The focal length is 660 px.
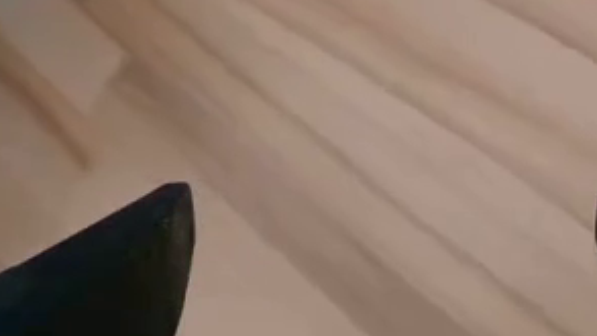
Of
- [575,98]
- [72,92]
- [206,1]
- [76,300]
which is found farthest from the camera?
[72,92]

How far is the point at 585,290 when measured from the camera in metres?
0.245

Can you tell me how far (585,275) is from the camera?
246mm

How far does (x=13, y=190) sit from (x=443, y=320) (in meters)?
0.251

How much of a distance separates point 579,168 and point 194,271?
17.9 cm

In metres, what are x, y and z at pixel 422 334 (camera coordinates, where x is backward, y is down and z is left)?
(-0.270, 0.066, -0.050)

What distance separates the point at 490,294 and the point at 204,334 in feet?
0.429

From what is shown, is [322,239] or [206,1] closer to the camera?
[322,239]

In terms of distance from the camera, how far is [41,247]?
0.368m

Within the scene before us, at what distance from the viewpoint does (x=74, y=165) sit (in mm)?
368

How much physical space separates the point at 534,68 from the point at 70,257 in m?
0.230

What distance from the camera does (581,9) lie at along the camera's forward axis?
261 mm

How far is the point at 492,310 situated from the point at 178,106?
18.3cm

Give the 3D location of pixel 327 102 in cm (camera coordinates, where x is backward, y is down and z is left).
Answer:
(-30.6, -3.0, -1.4)

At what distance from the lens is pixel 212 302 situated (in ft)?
1.034

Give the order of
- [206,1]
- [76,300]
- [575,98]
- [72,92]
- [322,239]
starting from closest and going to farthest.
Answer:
[76,300] < [575,98] < [322,239] < [206,1] < [72,92]

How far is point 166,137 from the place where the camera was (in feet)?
1.129

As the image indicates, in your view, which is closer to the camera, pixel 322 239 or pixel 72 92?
pixel 322 239

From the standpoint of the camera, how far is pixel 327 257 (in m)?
0.294

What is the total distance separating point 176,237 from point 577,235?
0.195 meters

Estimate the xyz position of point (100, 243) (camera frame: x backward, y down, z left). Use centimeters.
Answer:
(-8.5, 0.9, 2.4)

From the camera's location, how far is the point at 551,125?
0.852ft

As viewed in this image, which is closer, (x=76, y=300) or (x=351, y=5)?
(x=76, y=300)
